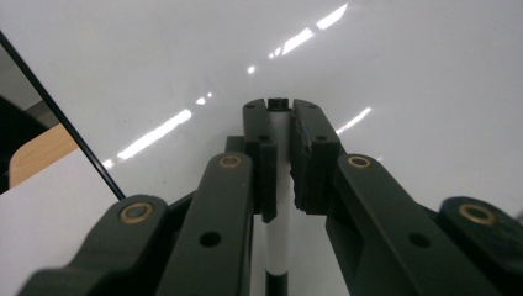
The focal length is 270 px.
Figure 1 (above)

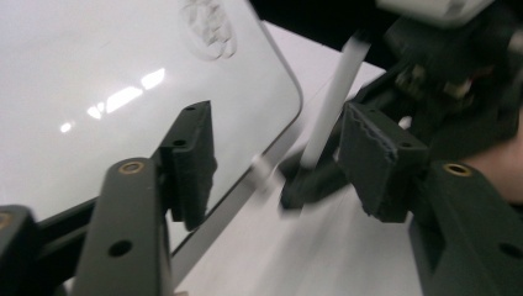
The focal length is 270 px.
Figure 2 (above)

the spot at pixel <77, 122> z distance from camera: 0.159 metres
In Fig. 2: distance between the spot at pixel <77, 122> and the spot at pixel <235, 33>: 0.157 metres
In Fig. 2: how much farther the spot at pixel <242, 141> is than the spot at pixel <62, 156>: 0.084 metres
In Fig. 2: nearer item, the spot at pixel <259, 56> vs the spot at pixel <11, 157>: the spot at pixel <11, 157>
